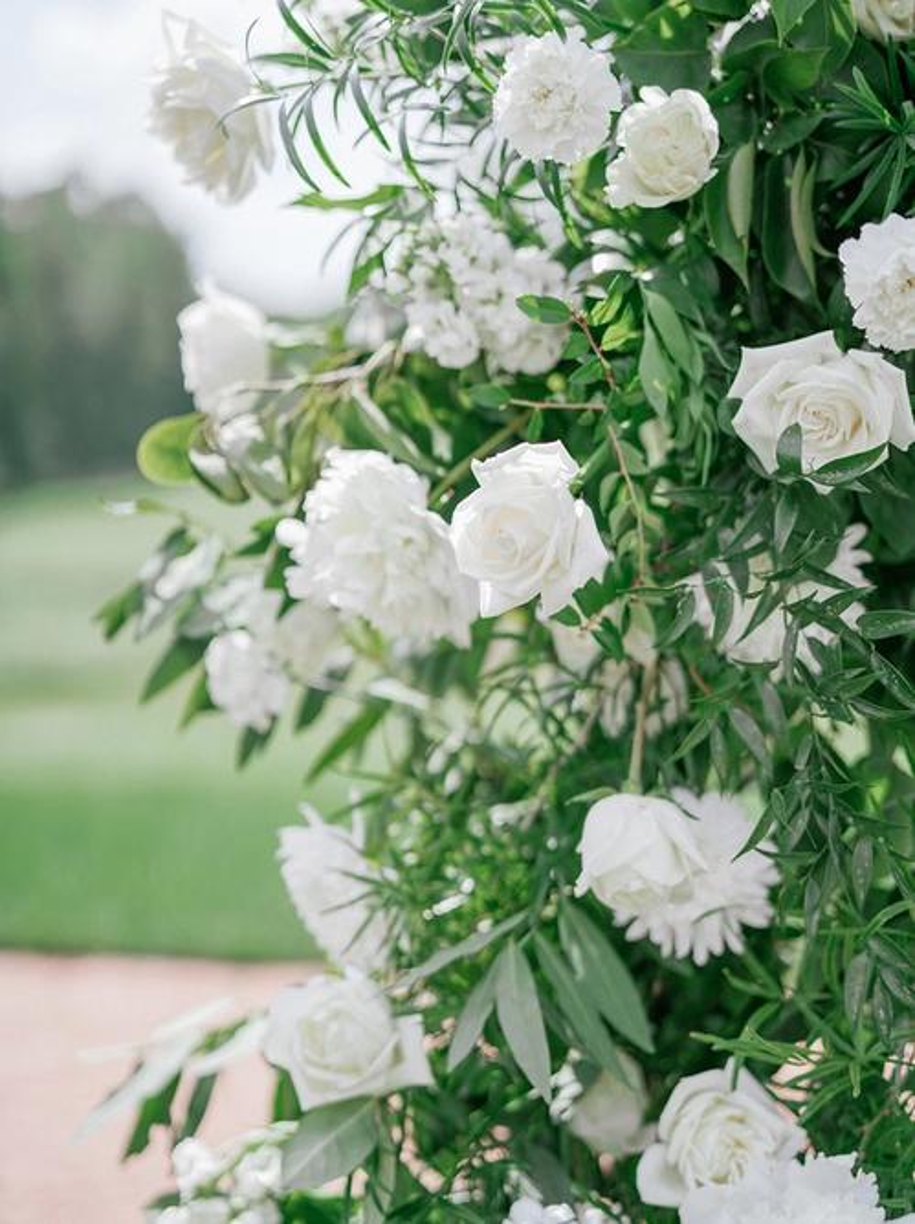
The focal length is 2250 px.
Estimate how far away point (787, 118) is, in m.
0.933
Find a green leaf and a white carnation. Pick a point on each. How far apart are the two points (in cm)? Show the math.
Green leaf: pixel (521, 1017), depth ≈ 95.5 cm
White carnation: pixel (378, 551), depth ≈ 94.9 cm
Gap in the image plane ≈ 20.7 cm
Depth gap = 95.5 - 94.9 = 0.6 cm
Distance = √(gap in the image plane² + depth gap²) = √(20.7² + 0.6²) = 20.7 cm
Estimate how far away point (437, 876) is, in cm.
108.5
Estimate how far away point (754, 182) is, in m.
0.947
